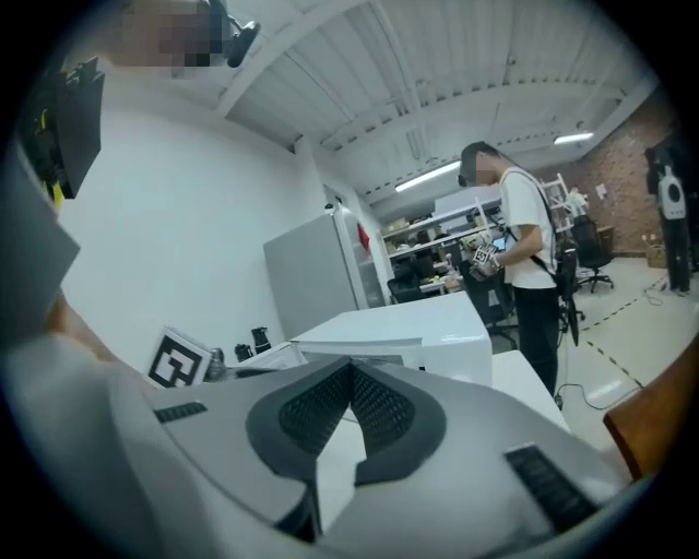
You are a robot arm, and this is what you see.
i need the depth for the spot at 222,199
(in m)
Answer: 0.846
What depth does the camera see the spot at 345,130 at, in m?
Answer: 1.618
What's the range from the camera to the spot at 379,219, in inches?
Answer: 155.4
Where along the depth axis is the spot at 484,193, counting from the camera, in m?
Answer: 3.119
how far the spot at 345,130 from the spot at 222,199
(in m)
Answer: 1.699
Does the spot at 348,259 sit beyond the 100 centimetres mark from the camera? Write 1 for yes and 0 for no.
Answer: 0
